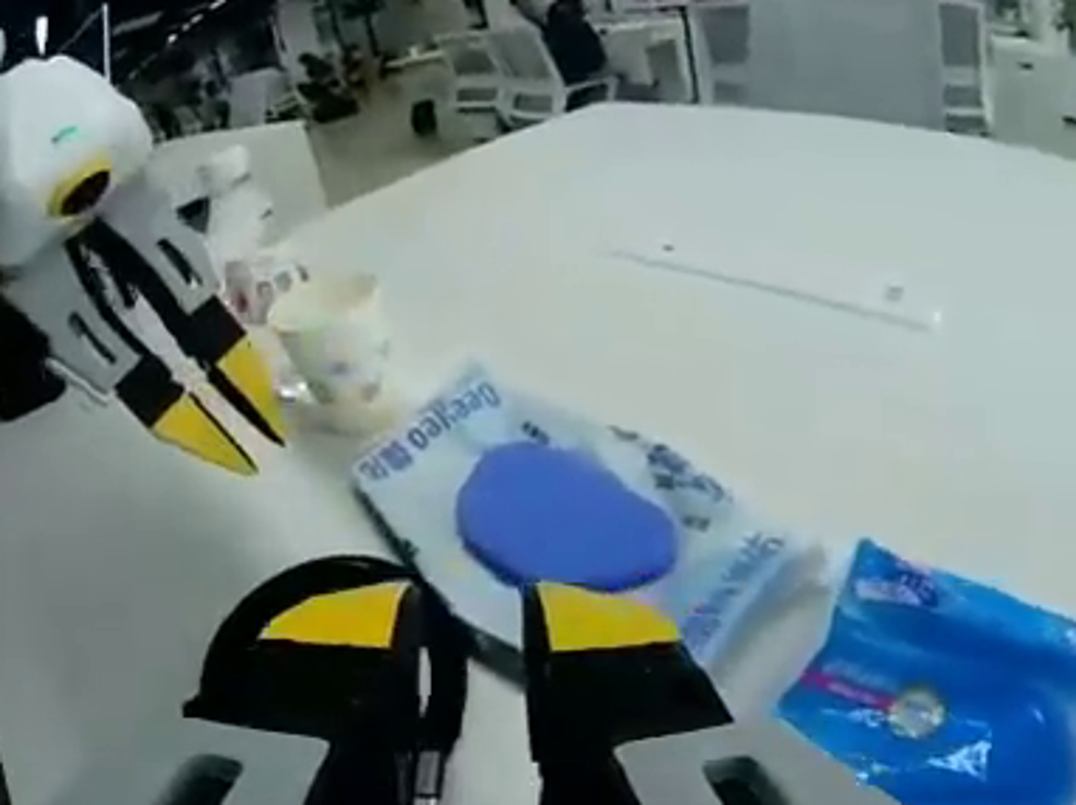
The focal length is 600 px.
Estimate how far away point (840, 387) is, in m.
0.333
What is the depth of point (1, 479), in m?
0.379
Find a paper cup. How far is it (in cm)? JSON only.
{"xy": [345, 325], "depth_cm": 33.0}
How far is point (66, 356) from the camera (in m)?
0.203
